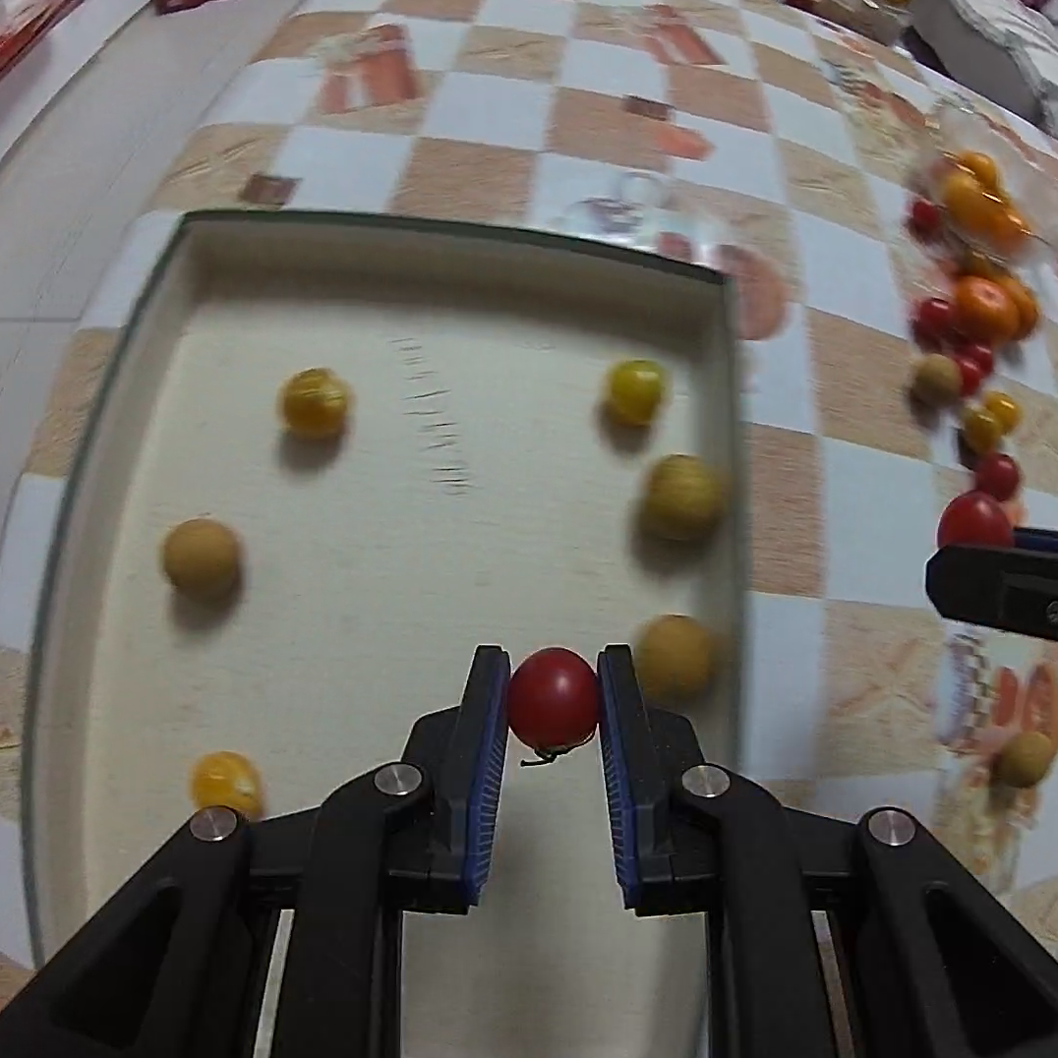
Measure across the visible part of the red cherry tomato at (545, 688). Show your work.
Real span ≈ 2.0 cm
Endpoints: (530, 656), (575, 748)
Span in the image = √((575 − 530)² + (748 − 656)²) = 102 px
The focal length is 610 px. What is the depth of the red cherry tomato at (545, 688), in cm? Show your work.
Distance from the camera = focal length × real span / span in the image = 610 × 2.0 / 102 = 12.0 cm
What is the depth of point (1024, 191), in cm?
29.1
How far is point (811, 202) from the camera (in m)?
0.274
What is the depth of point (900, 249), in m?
0.275
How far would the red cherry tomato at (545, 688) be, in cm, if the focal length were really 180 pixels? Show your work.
Distance from the camera = focal length × real span / span in the image = 180 × 2.0 / 102 = 3.5 cm
